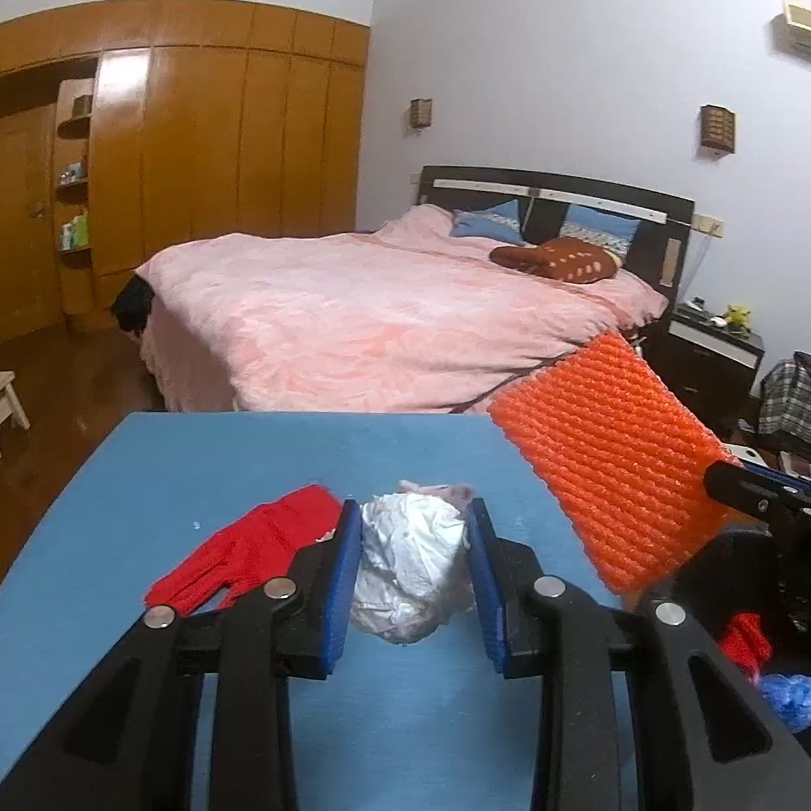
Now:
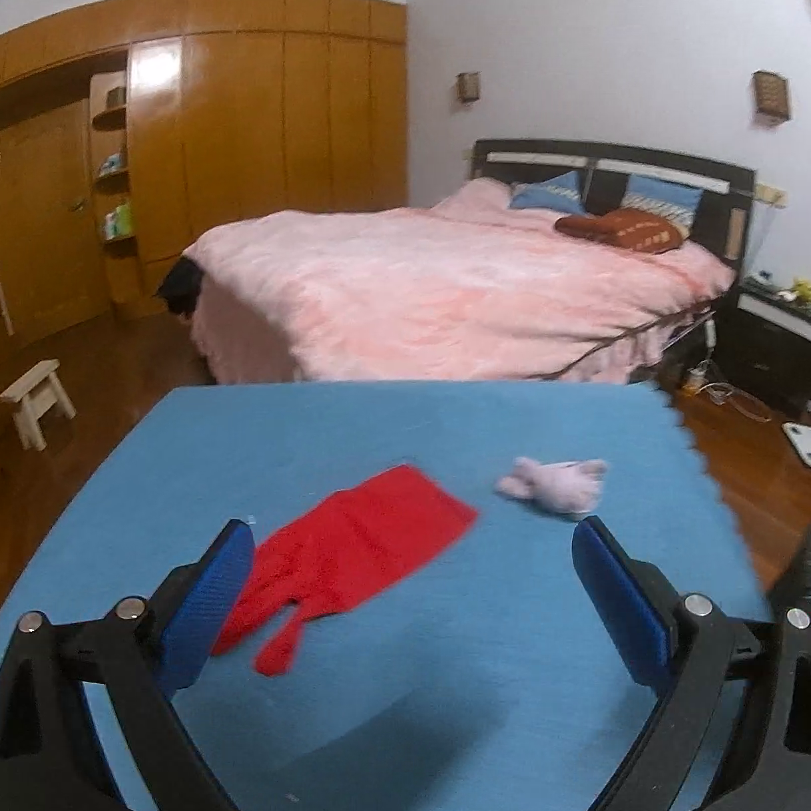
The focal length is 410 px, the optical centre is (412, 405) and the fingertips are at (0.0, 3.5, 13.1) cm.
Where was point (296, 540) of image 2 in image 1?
[230, 540]
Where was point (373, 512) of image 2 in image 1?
[288, 521]
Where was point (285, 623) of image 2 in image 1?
[220, 600]
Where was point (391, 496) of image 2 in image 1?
[302, 509]
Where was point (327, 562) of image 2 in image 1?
[252, 556]
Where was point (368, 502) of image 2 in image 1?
[284, 513]
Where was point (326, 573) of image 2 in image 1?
[251, 564]
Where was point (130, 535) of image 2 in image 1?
[99, 540]
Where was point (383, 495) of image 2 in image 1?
[297, 508]
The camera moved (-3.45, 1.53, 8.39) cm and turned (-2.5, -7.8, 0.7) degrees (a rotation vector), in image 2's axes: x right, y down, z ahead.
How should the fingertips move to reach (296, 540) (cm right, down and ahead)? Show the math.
Same point in image 1: (230, 540)
Lens distortion: too large to triangulate
Estimated depth ≈ 24.7 cm
Right of the camera ≈ -7.5 cm
Down from the camera ≈ 8.7 cm
From the fingertips = (right, down, depth) - fingertips = (-7.5, 8.7, 24.7) - (0.0, 3.5, 13.1) = (-7.5, 5.2, 11.6) cm
Would closing now pinch that exact spot? no
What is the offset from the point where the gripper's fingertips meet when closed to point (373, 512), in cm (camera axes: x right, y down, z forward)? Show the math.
Same point in image 1: (288, 521)
Lens distortion: too large to triangulate
Estimated depth ≈ 27.6 cm
Right of the camera ≈ -2.7 cm
Down from the camera ≈ 7.4 cm
From the fingertips = (right, down, depth) - fingertips = (-2.7, 7.4, 27.6) - (0.0, 3.5, 13.1) = (-2.7, 3.9, 14.5) cm
Would closing now pinch that exact spot? no
